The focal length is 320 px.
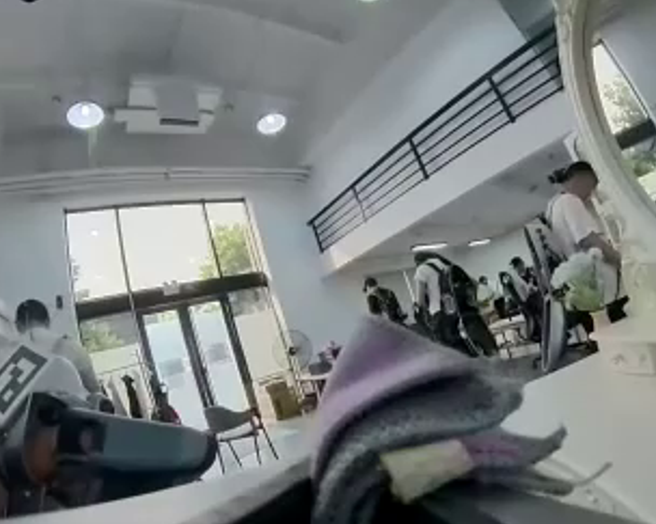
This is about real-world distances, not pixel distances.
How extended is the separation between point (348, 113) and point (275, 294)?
3627 mm

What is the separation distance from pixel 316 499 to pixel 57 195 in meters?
6.430

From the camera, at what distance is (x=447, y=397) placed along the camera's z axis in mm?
81

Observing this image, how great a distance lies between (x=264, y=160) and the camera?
20.785 ft

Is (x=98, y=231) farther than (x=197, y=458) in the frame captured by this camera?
Yes

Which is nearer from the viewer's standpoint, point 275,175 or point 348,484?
point 348,484

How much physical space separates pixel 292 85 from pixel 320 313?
4151 millimetres

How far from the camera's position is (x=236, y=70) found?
4.621m

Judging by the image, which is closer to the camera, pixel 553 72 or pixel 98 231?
pixel 553 72

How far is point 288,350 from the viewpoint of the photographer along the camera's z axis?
18.995 feet

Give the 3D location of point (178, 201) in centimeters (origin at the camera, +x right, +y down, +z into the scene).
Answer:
(-275.7, -114.9, 577.4)

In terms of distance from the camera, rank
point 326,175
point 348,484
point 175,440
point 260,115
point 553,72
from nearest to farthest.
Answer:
1. point 348,484
2. point 175,440
3. point 553,72
4. point 260,115
5. point 326,175

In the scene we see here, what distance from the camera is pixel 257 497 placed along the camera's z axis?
6.9cm

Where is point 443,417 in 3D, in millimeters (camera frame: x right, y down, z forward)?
(30, 40, 76)

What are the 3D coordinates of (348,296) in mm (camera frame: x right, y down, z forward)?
(428, 722, 6792)

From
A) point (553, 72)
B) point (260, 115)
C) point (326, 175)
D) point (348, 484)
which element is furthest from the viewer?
point (326, 175)

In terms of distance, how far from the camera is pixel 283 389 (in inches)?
199.13

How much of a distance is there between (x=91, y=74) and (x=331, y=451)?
5.630m

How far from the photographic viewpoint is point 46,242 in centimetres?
421.4

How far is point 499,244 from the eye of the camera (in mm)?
5633

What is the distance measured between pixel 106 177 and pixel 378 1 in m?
4.919

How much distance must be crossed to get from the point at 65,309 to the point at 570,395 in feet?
18.665

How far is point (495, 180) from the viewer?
4056mm
